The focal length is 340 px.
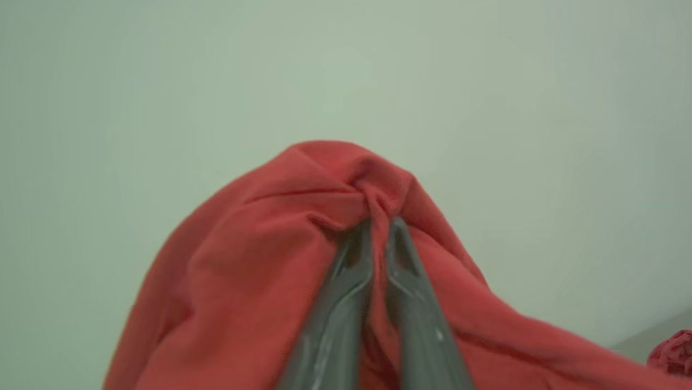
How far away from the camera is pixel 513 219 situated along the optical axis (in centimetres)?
73.3

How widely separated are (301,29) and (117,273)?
19.48 inches

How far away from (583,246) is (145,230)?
935 mm

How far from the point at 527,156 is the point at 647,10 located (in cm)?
55.5

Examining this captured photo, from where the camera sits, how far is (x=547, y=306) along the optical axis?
0.751 m

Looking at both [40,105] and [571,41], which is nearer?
[40,105]

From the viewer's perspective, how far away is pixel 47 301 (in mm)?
489

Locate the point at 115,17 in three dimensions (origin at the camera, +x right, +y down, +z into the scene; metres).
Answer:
(-0.347, -0.269, 0.538)

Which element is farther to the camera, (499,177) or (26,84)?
(499,177)

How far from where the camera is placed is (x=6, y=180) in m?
0.483

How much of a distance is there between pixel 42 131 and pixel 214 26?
296mm

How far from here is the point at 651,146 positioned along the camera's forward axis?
0.843 m

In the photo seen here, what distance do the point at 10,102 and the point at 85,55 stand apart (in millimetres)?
119

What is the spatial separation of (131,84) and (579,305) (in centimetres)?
104.0

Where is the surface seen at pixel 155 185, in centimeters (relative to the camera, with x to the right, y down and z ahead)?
(-28.8, -1.4, 53.9)

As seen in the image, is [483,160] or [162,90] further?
[483,160]

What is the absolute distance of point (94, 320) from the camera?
0.505m

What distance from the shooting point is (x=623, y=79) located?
0.823 meters

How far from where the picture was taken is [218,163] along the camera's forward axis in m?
0.568

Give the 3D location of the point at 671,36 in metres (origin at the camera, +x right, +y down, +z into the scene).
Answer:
(0.881, -0.435, 0.825)

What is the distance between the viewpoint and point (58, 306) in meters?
0.493
